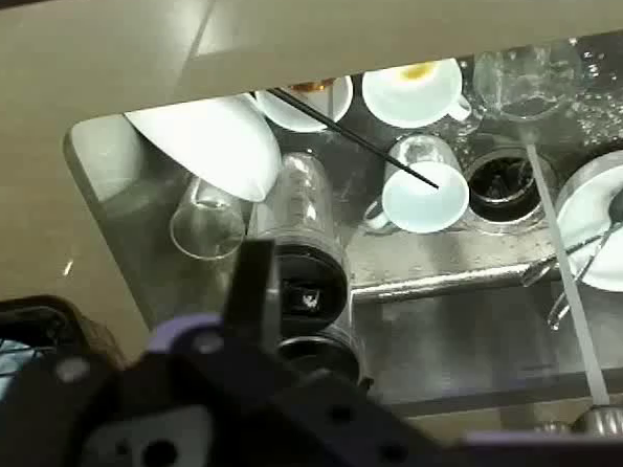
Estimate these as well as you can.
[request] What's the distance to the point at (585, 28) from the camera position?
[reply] About 51 centimeters.
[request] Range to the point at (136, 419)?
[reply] About 11 centimeters.
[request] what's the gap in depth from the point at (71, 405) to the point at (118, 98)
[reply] About 48 centimeters.
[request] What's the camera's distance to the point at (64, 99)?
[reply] About 59 centimeters.
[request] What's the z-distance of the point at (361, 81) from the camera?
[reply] About 74 centimeters.
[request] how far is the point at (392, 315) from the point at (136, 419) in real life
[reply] About 82 centimeters.
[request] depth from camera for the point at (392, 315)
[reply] About 92 centimeters.
